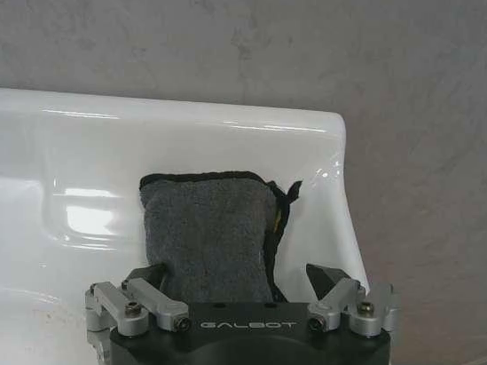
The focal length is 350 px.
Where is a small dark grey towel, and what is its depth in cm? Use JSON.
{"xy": [205, 240], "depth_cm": 20.4}
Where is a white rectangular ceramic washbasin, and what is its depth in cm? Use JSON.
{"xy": [20, 162], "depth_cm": 26.2}
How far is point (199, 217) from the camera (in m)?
0.212
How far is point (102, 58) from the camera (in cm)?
22.8
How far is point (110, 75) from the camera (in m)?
0.238
